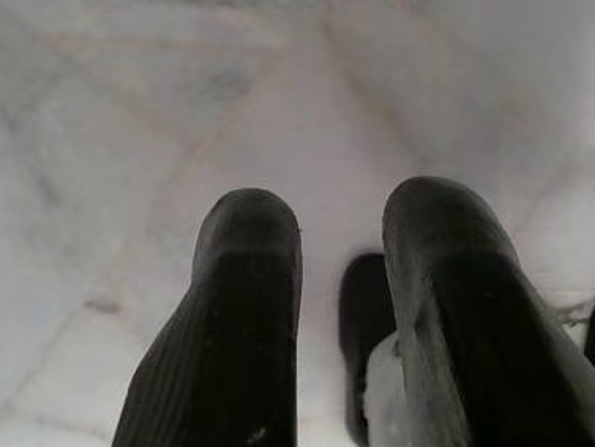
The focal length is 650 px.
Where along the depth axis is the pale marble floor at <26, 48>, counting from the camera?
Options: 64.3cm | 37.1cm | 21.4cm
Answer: 64.3cm
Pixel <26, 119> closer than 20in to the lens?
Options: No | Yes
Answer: No
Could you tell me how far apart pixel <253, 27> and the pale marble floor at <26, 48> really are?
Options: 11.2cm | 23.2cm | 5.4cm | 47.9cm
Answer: 23.2cm
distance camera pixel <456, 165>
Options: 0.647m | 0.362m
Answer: 0.647m
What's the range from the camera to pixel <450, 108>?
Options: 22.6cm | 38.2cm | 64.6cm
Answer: 64.6cm
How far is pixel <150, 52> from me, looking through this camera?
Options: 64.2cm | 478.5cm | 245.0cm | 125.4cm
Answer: 64.2cm
